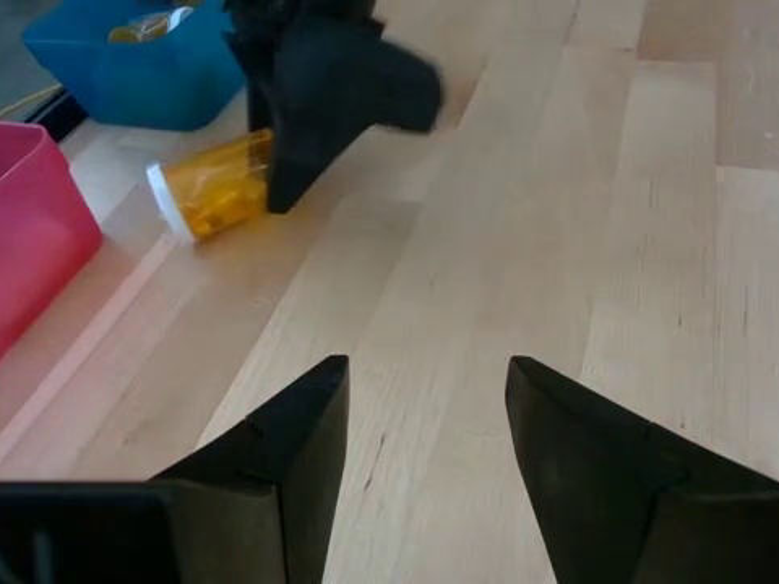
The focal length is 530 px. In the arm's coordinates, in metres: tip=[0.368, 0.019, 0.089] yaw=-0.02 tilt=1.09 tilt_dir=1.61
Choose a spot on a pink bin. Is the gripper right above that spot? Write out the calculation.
Pink bin: at (10, 266)
Where the gripper would land: (442, 544)
Offset right in the picture ≈ -0.202 m
Offset up in the picture ≈ 0.126 m
Picture right, in the arm's axes = (cos(yaw), sin(yaw)) = (cos(-0.02), sin(-0.02)) = (1.000, -0.020)
Picture up, in the arm's axes = (-sin(yaw), cos(yaw)) = (0.020, 1.000)
Move = offset right · picture right + offset up · picture up = -0.202 · (1.000, -0.020) + 0.126 · (0.020, 1.000) = (-0.199, 0.130) m
Target = tip + move = (0.368, 0.019) + (-0.199, 0.130) = (0.169, 0.149) m
Distance to move = √((-0.199)² + 0.130²) = 0.238 m
Lined up (within 0.02 m)? 0.238 ≥ 0.02, so no
